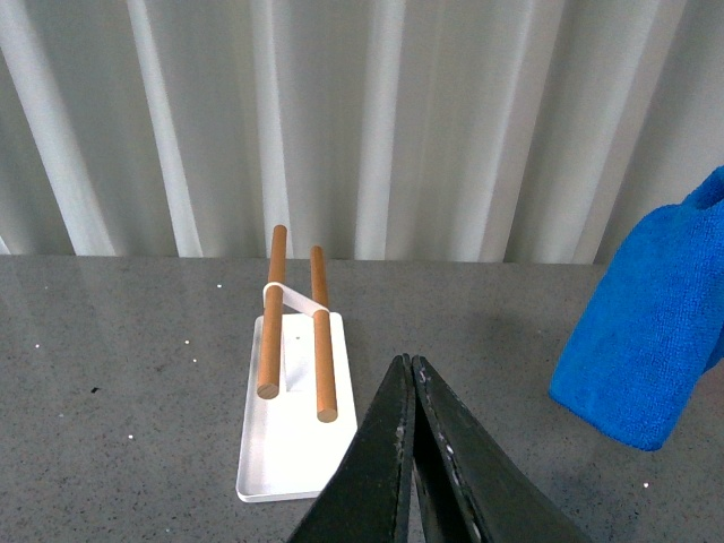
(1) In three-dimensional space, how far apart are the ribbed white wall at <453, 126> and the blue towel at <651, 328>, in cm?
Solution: 44.7
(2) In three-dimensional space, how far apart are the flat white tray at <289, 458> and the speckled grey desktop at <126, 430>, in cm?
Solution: 16.1
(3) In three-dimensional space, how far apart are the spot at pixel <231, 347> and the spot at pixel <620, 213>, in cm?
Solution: 64.3
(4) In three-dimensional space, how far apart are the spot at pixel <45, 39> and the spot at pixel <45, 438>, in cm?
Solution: 45.9
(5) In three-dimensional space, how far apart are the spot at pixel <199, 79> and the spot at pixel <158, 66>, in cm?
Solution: 5.4
